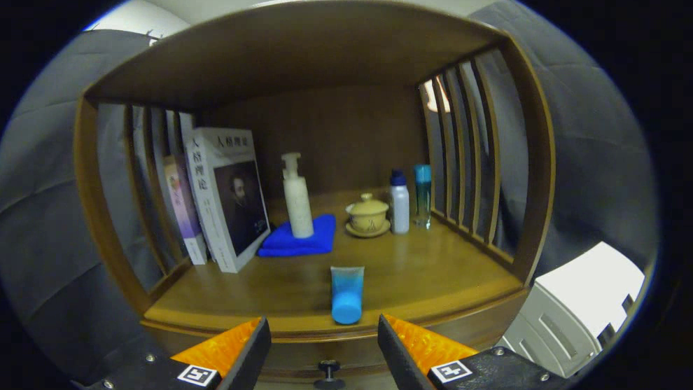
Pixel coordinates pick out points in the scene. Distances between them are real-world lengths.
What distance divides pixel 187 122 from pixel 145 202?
25.7cm

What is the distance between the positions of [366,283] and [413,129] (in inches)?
15.70

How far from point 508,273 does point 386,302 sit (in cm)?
18.5

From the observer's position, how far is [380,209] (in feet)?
1.329

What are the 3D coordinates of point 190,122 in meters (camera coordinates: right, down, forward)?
(-0.340, -0.203, 0.406)

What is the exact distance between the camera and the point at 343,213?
1.705 ft

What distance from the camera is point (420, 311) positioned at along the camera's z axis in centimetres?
20.9

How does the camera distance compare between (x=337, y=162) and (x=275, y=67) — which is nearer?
(x=275, y=67)

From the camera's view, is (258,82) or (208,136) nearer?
(208,136)

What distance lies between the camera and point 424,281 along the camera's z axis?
264 mm

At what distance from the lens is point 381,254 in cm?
34.8

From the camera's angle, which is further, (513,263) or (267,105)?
(267,105)

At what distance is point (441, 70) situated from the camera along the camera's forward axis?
0.350 metres

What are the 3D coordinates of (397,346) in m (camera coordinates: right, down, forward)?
(0.029, 0.084, 0.088)

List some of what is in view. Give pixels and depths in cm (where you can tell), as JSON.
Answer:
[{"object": "lidded tea cup", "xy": [367, 216], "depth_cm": 39.7}, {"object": "white pump bottle", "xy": [297, 197], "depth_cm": 40.4}, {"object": "table", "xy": [425, 277], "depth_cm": 27.2}, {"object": "blue tube", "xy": [347, 294], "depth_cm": 21.2}, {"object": "small dark knob", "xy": [329, 370]}, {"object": "teal bottle", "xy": [422, 195], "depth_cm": 43.4}]

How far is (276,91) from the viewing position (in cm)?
43.5

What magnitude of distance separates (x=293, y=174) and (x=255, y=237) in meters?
0.149

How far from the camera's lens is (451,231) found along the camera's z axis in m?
0.406
